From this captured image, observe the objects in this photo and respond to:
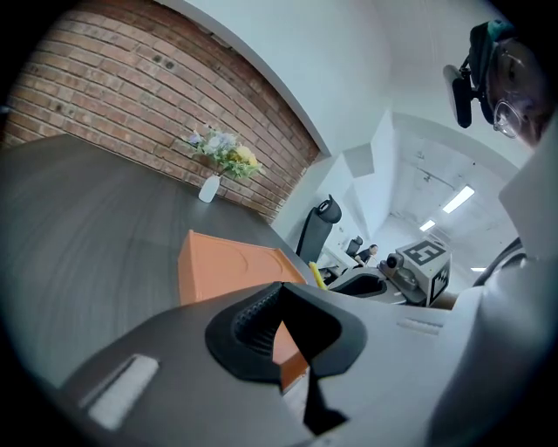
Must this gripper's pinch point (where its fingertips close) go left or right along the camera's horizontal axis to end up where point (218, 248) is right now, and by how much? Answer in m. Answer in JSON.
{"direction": "left", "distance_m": 0.119}

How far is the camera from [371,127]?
0.711 metres

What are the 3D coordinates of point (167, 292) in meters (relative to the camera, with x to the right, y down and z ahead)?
(-0.173, 0.110, 0.153)

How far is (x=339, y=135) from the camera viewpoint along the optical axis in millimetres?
803

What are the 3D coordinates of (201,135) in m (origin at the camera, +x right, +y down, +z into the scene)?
(-0.361, -0.395, 0.497)

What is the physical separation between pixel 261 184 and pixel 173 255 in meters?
0.699

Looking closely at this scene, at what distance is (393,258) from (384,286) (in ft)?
0.159

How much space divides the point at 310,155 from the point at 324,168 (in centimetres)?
15.0

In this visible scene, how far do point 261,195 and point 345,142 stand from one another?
0.731m

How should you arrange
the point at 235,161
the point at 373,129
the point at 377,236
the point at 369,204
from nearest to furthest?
the point at 235,161
the point at 373,129
the point at 369,204
the point at 377,236

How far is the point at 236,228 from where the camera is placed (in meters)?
0.512

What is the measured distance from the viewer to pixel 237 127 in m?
0.572

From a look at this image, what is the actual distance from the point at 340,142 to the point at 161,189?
1095 millimetres

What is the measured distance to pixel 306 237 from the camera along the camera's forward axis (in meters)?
0.815

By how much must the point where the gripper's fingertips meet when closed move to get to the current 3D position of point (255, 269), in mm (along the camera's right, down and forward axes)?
(-54, 40, 134)

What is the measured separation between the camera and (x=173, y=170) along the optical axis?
19.90 inches

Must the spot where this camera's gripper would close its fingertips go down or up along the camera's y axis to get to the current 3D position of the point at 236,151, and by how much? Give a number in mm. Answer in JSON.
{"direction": "up", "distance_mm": 337}

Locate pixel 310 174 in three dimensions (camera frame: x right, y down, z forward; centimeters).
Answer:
(23.7, -36.0, 96.7)

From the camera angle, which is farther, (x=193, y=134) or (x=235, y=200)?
(x=235, y=200)

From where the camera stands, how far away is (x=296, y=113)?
2.075 feet

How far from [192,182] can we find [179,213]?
33.0cm

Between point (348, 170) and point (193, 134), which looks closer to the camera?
point (193, 134)

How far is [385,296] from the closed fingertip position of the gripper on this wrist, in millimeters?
142

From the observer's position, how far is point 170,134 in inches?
16.38

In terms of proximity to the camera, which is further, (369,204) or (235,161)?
(369,204)

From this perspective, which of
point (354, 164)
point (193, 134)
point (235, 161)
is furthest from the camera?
point (354, 164)

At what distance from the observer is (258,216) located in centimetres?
82.8
